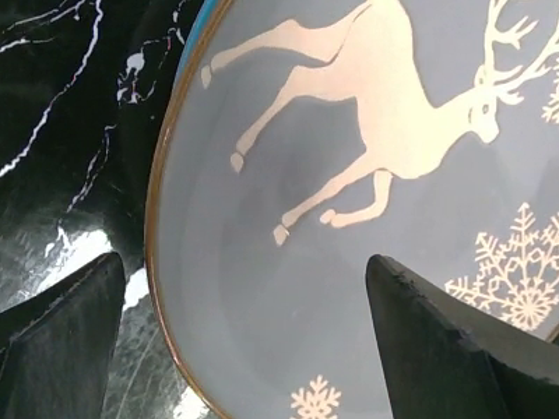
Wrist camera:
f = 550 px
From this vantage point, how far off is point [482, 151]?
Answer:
0.209 m.
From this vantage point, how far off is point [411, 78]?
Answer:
0.179 m.
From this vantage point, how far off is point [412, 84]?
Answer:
0.181 m.
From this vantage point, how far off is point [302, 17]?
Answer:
0.148 m.
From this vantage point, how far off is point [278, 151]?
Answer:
0.164 m.
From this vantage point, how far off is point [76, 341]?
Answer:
0.107 m.
